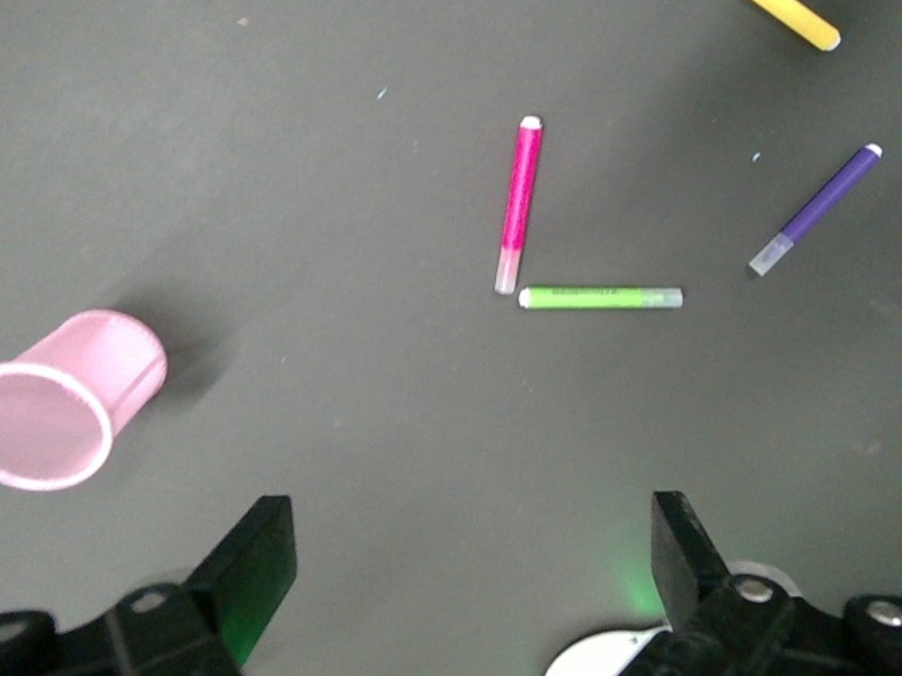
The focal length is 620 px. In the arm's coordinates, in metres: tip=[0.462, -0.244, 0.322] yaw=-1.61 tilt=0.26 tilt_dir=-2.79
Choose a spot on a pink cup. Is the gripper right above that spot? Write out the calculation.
Pink cup: pixel (107, 388)
Spot straight below the gripper: (455, 244)
Error right in the image ≈ -0.232 m
Error up in the image ≈ -0.065 m
Image right, in the arm's axes = (cos(yaw), sin(yaw)) = (cos(-1.61), sin(-1.61)) = (-0.039, -0.999)
Image up, in the arm's axes = (-sin(yaw), cos(yaw)) = (0.999, -0.039)
Move = error right * image right + error up * image up = -0.232 * (-0.039, -0.999) + (-0.065) * (0.999, -0.039) = (-0.056, 0.234) m
Target = tip + move = (0.462, -0.244) + (-0.056, 0.234) = (0.406, -0.010) m
Length of the move = sqrt((-0.056)^2 + 0.234^2) = 0.241 m
Lined up (within 0.02 m)? 0.241 >= 0.02, so no
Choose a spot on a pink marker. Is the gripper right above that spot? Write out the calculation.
Pink marker: pixel (528, 142)
Spot straight below the gripper: (455, 244)
Error right in the image ≈ 0.056 m
Error up in the image ≈ 0.076 m
Image right, in the arm's axes = (cos(yaw), sin(yaw)) = (cos(-1.61), sin(-1.61)) = (-0.039, -0.999)
Image up, in the arm's axes = (-sin(yaw), cos(yaw)) = (0.999, -0.039)
Move = error right * image right + error up * image up = 0.056 * (-0.039, -0.999) + 0.076 * (0.999, -0.039) = (0.074, -0.059) m
Target = tip + move = (0.462, -0.244) + (0.074, -0.059) = (0.536, -0.303) m
Length of the move = sqrt(0.074^2 + (-0.059)^2) = 0.095 m
Lined up (within 0.02 m)? 0.095 >= 0.02, so no
